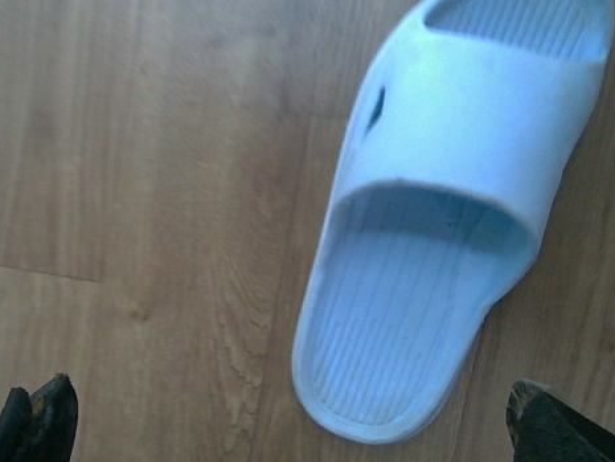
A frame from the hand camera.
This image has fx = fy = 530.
You're trying to reach the pale blue slide at (402, 287). Move left or right?

The answer is right.

How far ahead of your fingertips is the pale blue slide at (402, 287), counting only the way the gripper faces? (Unit: cm)

Roughly 14.7cm ahead of the tips.

